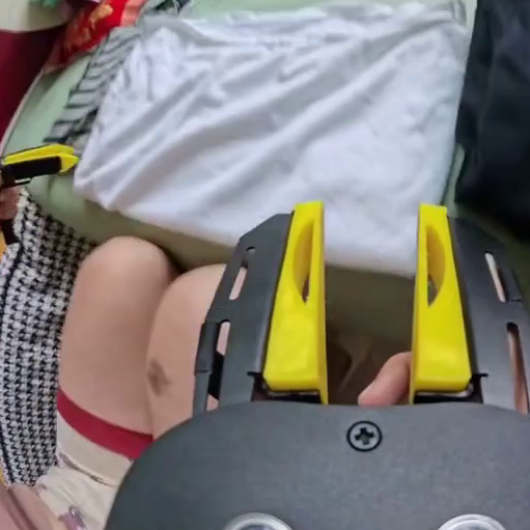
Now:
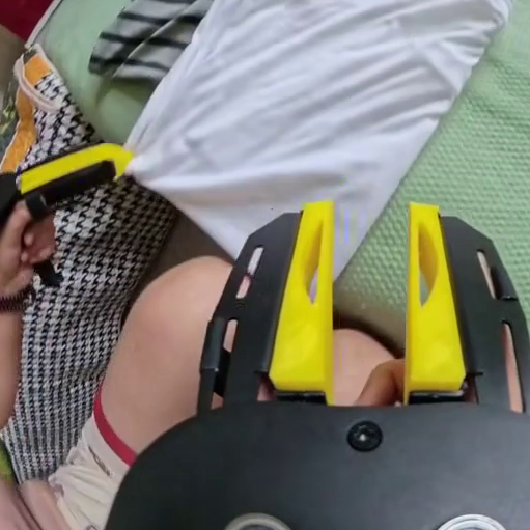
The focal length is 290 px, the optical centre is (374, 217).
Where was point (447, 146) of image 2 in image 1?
[232, 123]
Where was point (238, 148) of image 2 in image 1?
[125, 179]
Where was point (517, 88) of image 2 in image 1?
[278, 69]
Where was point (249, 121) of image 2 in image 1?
[129, 160]
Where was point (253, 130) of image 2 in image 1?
[132, 164]
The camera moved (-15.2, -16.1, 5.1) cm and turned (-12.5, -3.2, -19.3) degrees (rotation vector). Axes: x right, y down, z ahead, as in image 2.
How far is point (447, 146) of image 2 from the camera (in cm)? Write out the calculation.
Match in image 1: (232, 123)
Lens distortion: too large to triangulate
Estimated depth ≈ 22.6 cm
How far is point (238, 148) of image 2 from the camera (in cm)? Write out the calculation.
Match in image 1: (125, 179)
Lens distortion: too large to triangulate
Estimated depth ≈ 24.5 cm
